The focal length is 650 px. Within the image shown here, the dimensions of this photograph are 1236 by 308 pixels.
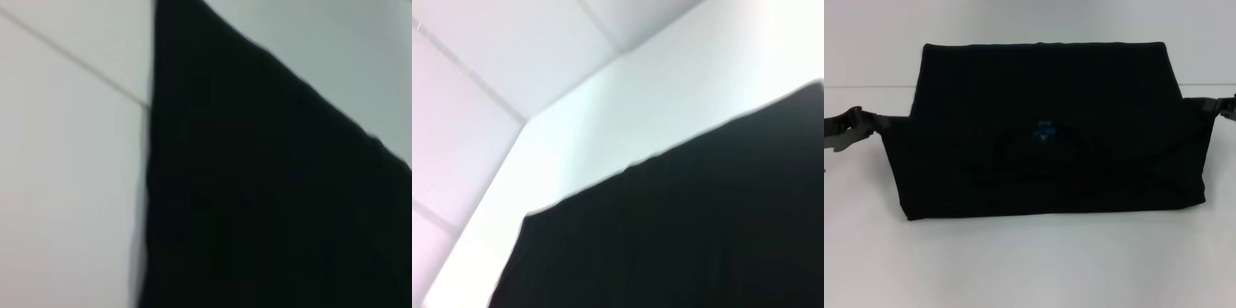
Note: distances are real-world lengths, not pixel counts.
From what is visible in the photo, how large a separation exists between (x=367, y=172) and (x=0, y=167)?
0.34 m

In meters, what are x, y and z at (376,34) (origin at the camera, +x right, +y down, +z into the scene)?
(0.200, -0.141, 0.748)

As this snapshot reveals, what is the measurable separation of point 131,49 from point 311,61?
234mm

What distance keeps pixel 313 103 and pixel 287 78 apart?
0.03 metres

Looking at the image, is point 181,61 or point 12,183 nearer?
point 12,183

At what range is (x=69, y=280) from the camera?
26.3 cm

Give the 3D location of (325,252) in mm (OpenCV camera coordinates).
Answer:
(76, 63, 412)

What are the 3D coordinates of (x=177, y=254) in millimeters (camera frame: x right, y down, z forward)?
(-13, 48, 312)

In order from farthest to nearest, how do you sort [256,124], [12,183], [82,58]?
[256,124] > [82,58] > [12,183]

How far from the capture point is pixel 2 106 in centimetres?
28.2

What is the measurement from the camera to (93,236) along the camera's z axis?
0.928 ft

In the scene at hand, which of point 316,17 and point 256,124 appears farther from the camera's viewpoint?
point 316,17

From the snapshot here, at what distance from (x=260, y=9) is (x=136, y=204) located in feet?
0.91

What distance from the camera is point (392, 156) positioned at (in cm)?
58.3

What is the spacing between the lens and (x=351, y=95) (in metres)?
0.59

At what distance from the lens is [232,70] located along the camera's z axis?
1.456 ft

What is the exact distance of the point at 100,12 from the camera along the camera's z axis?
36.6 centimetres

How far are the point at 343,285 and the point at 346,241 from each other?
0.04m

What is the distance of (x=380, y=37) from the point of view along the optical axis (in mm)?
752

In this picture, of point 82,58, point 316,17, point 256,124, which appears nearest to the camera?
point 82,58

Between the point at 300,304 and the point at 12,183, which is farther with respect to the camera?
the point at 300,304

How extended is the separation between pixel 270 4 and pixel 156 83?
22.2cm

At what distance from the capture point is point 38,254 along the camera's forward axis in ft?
0.85
